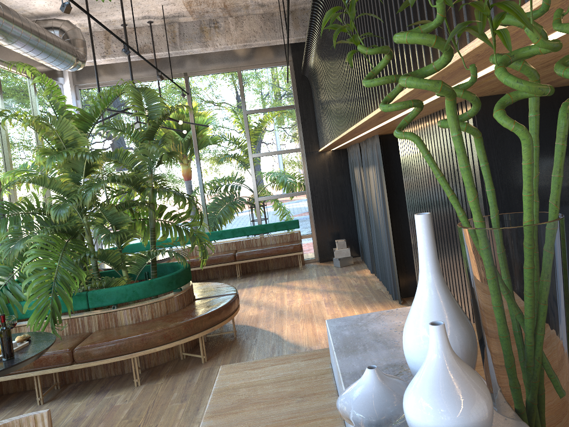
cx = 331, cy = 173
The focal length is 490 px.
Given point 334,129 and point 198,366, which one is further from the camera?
point 334,129

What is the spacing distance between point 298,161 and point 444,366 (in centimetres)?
851

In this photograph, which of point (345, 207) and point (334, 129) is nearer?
point (334, 129)

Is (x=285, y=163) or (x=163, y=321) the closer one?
(x=163, y=321)

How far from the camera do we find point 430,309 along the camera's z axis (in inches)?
39.7

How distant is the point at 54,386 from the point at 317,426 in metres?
4.33

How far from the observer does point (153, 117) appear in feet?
18.2

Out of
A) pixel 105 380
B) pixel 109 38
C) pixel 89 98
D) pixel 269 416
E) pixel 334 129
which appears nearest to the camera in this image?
pixel 269 416

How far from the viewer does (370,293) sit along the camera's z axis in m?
6.52

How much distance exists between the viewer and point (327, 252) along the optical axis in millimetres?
9096

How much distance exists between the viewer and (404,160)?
4918 millimetres

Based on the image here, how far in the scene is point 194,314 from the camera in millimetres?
4829

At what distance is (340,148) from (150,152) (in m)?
4.29

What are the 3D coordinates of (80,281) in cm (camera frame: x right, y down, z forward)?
(-261, 111, 513)

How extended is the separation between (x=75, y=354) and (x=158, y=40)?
5.48 metres

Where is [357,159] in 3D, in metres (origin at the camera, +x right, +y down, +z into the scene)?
(0.40, -0.22, 7.59)

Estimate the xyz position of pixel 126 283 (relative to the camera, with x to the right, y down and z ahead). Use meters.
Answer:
(-2.24, 1.20, 5.40)

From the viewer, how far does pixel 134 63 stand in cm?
891

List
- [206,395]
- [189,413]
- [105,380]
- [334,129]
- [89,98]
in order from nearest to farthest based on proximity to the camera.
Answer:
[189,413] < [206,395] < [105,380] < [334,129] < [89,98]

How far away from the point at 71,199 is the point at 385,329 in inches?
173

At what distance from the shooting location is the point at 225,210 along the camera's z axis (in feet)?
30.0

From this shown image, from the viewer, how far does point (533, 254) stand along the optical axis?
888 mm

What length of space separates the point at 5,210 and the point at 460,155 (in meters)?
5.48
